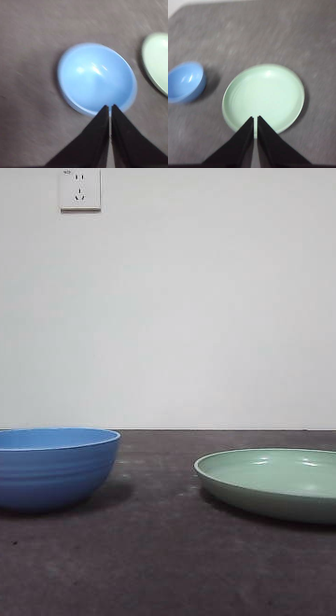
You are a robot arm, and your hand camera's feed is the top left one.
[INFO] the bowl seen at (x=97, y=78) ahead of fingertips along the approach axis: 0.242 m
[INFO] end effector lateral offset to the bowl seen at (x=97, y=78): Left 0.026 m
